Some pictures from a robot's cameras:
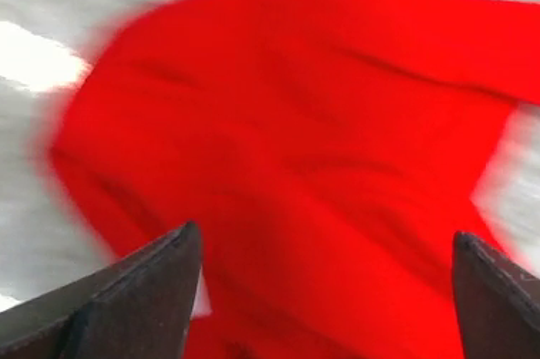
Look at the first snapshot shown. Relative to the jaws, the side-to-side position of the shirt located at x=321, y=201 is 1.0cm left.
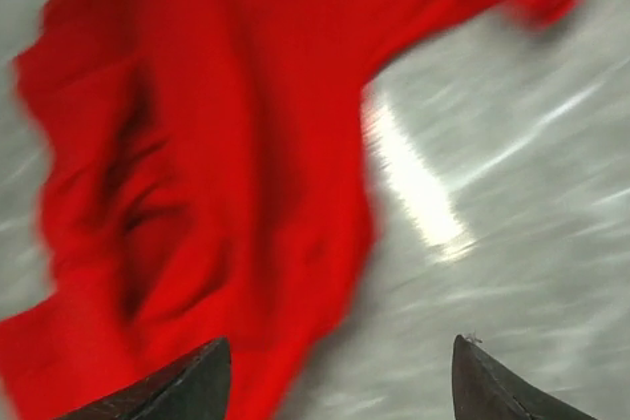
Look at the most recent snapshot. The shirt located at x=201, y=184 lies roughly 18.8cm from the fingertips.
